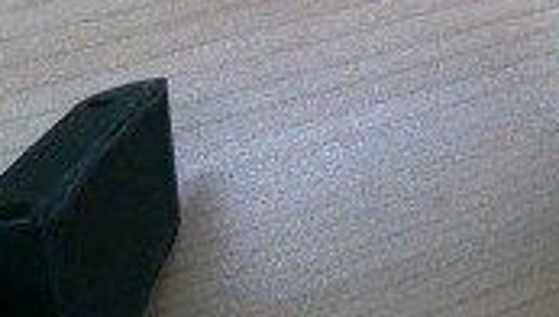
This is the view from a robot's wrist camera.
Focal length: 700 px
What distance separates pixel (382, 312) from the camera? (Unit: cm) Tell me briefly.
Along the camera's viewing axis, pixel (382, 312) is 12.8 centimeters out.
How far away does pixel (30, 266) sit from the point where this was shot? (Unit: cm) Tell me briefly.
The distance between the lens and pixel (30, 266) is 7.2 centimeters.
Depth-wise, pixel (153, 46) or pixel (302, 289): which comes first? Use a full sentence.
Comparing how far pixel (153, 46) and pixel (302, 289) are from the camera, the nearer is pixel (302, 289).
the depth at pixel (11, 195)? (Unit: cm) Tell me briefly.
The camera's distance to pixel (11, 195) comes out to 7.4 centimeters.
